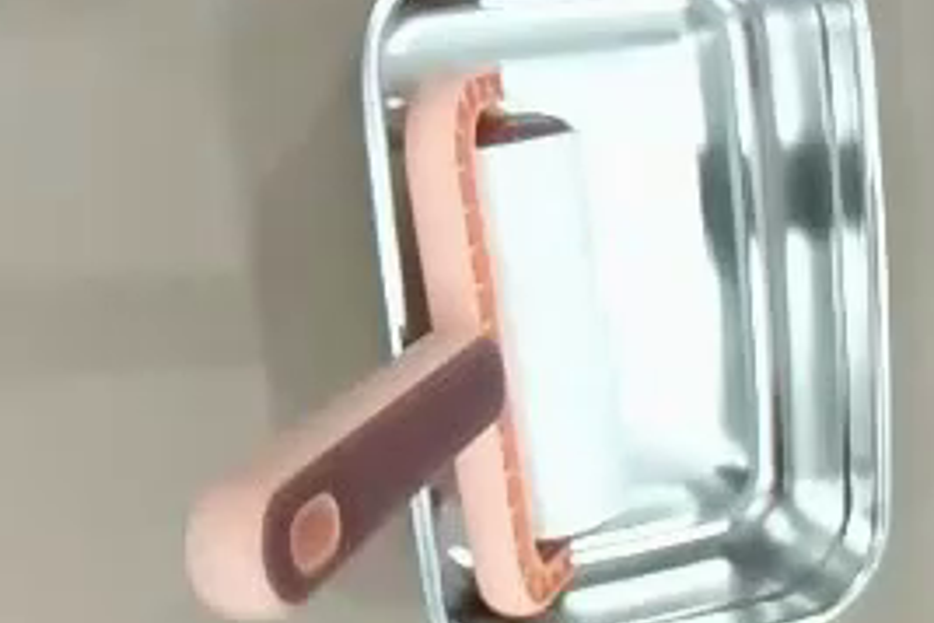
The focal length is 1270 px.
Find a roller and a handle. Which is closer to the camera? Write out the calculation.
Roller: at (501, 400), depth: about 29.4 cm
Handle: at (278, 526), depth: about 19.8 cm
Compare the depths: 19.8 < 29.4
Closer to the camera: handle
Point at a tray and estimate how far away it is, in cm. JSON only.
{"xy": [697, 43], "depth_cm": 34.7}
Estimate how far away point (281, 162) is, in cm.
32.9
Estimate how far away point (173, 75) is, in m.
0.32
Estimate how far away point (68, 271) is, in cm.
32.2
